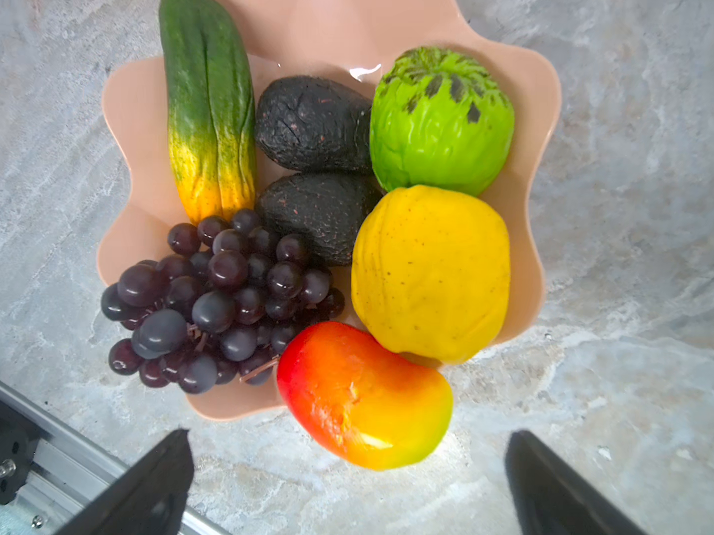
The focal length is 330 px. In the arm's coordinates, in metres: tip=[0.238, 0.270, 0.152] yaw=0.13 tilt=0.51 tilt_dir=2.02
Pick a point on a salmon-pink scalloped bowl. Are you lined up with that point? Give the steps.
Salmon-pink scalloped bowl: at (331, 23)
Spot straight below the gripper: (375, 393)
Offset right in the picture ≈ -0.034 m
Offset up in the picture ≈ 0.185 m
Picture right, in the arm's axes = (cos(yaw), sin(yaw)) = (cos(0.13), sin(0.13)) = (0.992, 0.130)
Picture up, in the arm's axes = (-sin(yaw), cos(yaw)) = (-0.130, 0.992)
Move = offset right × picture right + offset up × picture up = -0.034 × (0.992, 0.130) + 0.185 × (-0.130, 0.992) = (-0.058, 0.179) m
New position = tip + move = (0.238, 0.270) + (-0.058, 0.179) = (0.180, 0.449) m
Length of the move = √((-0.058)² + 0.179²) = 0.188 m
Lined up (within 0.02 m)? 0.188 ≥ 0.02, so no
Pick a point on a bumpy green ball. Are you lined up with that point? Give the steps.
Bumpy green ball: at (443, 114)
Spot straight below the gripper: (375, 393)
Offset right in the picture ≈ 0.027 m
Offset up in the picture ≈ 0.106 m
Picture right, in the arm's axes = (cos(yaw), sin(yaw)) = (cos(0.13), sin(0.13)) = (0.992, 0.130)
Picture up, in the arm's axes = (-sin(yaw), cos(yaw)) = (-0.130, 0.992)
Move = offset right × picture right + offset up × picture up = 0.027 × (0.992, 0.130) + 0.106 × (-0.130, 0.992) = (0.013, 0.109) m
New position = tip + move = (0.238, 0.270) + (0.013, 0.109) = (0.251, 0.379) m
Length of the move = √(0.013² + 0.109²) = 0.110 m
Lined up (within 0.02 m)? 0.110 ≥ 0.02, so no
